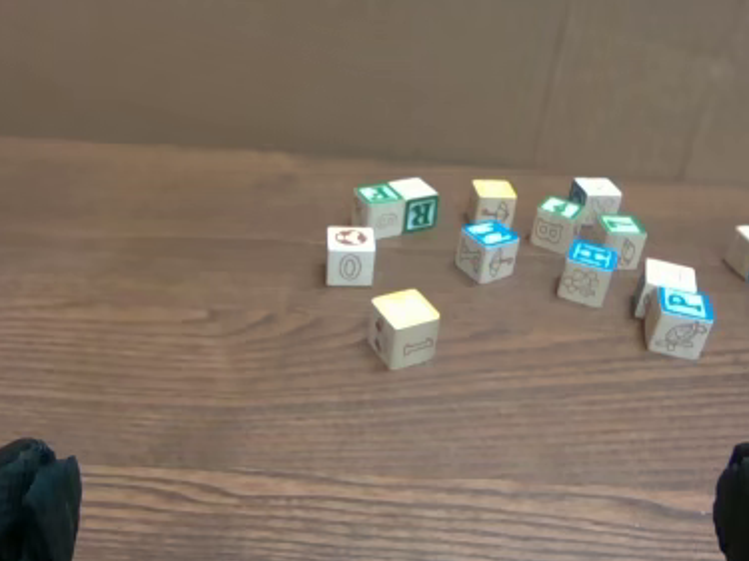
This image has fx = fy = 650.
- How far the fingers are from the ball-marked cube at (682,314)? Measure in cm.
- About 33.2 centimeters from the ball-marked cube at (682,314).
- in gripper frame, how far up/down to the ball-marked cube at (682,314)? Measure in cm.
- It's 12.7 centimeters down.
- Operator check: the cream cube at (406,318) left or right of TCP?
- Right for the cream cube at (406,318).
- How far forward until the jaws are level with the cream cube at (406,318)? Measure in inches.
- That'd be 9.0 inches.
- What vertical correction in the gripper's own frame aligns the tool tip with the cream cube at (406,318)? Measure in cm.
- Move the gripper 11.6 centimeters down.
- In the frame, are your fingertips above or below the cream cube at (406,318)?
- In the frame, the fingertips are below the cream cube at (406,318).
